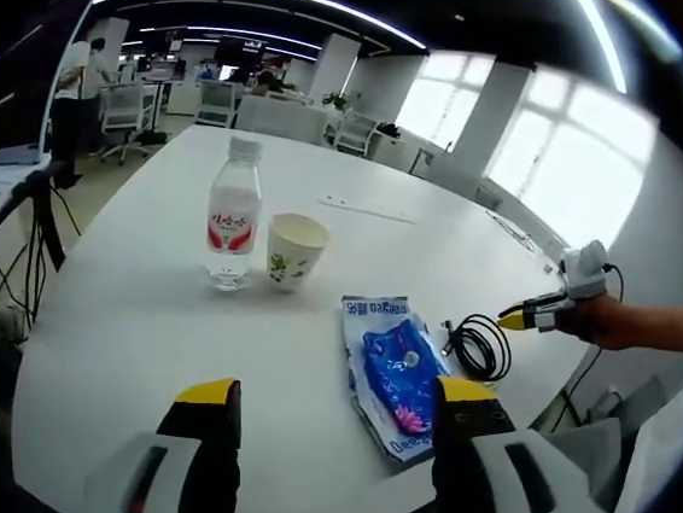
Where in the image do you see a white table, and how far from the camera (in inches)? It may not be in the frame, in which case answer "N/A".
(124, 333), 7.4 inches
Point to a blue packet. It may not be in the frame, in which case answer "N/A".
(392, 375)
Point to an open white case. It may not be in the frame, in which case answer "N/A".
N/A
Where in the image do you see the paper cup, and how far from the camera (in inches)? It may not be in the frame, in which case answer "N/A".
(292, 248), 10.7 inches
